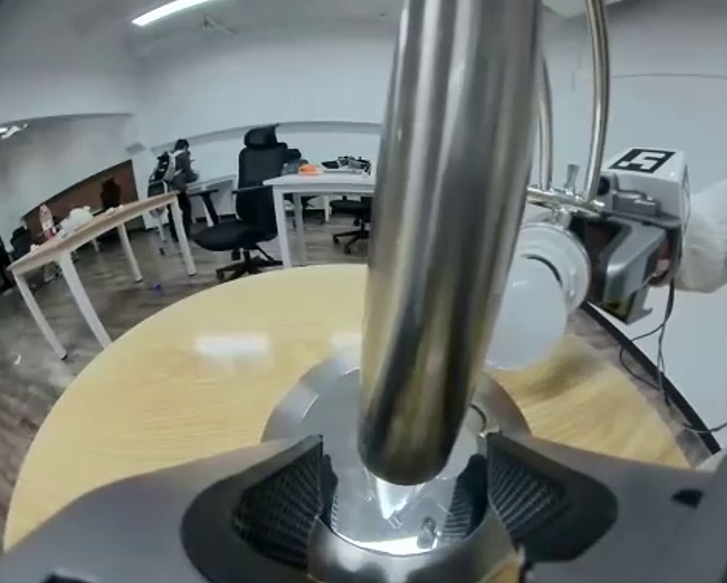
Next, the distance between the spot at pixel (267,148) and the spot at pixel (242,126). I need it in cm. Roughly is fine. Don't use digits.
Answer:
two hundred fifty centimetres
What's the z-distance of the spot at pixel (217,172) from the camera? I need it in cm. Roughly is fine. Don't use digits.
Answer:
three hundred fifty-eight centimetres
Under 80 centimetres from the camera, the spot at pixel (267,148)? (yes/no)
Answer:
no
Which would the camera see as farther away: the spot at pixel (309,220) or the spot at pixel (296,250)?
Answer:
the spot at pixel (309,220)
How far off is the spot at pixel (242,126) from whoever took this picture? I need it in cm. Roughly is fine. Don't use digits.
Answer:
three hundred twenty-six centimetres
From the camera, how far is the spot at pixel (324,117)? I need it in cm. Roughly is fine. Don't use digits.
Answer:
three hundred twenty-eight centimetres
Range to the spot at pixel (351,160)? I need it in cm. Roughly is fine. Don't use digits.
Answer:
three hundred twenty-eight centimetres
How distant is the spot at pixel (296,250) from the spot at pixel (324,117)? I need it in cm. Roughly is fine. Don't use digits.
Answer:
two hundred forty-five centimetres
